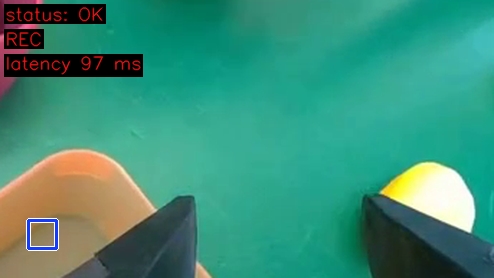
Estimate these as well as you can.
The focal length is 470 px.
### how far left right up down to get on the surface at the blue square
You'd go 9.6 centimeters to the left and 5.6 centimeters down.

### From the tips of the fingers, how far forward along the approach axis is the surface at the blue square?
Roughly 8.5 centimeters.

